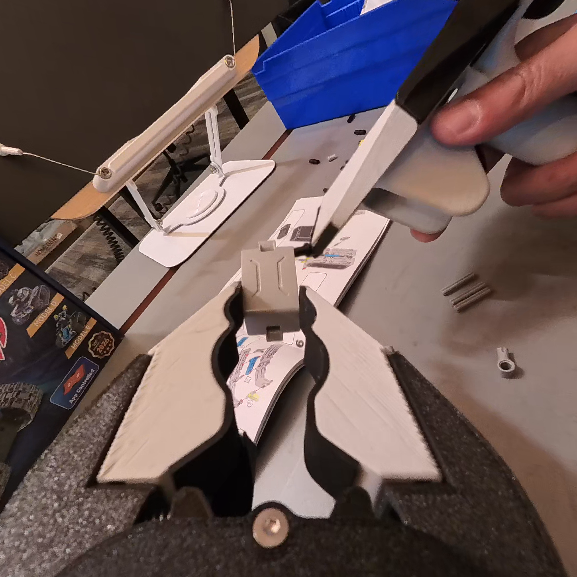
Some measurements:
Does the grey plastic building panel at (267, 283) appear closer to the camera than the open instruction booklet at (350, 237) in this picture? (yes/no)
yes

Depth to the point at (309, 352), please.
10.8 cm

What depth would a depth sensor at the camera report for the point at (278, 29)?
138.0 cm

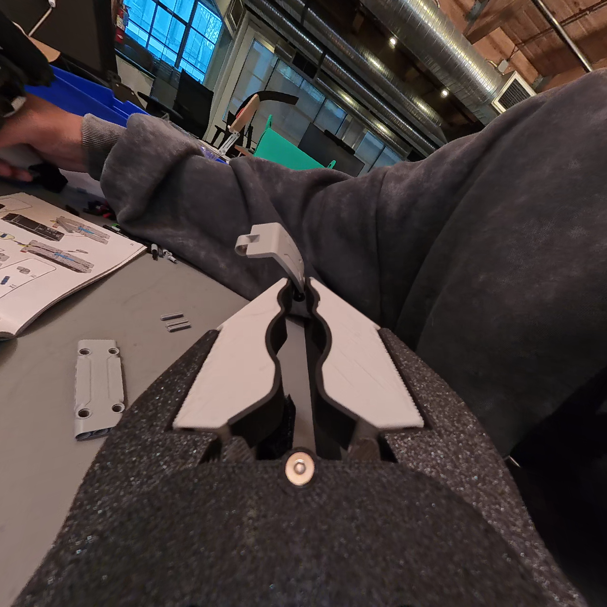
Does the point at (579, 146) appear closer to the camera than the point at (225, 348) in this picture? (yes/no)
no

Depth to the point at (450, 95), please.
409.4 cm

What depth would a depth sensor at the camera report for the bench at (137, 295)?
26.0 cm

